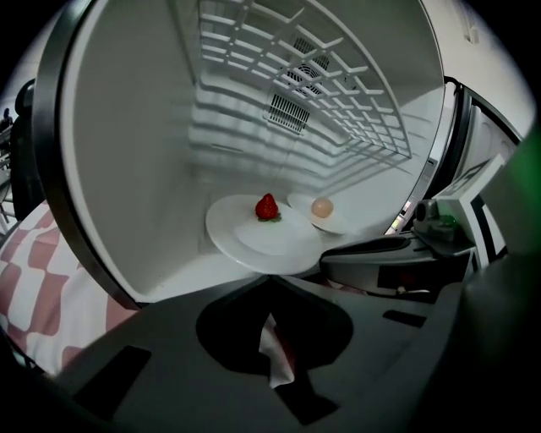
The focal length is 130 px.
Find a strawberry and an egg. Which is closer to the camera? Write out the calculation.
Strawberry: at (265, 208), depth ≈ 15.9 cm
Egg: at (322, 206), depth ≈ 24.9 cm
Depths: 15.9 < 24.9
Answer: strawberry
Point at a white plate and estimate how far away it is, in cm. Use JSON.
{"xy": [286, 247], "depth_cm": 14.8}
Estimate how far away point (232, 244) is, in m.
0.13
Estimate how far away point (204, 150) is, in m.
0.20
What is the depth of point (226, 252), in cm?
11.7
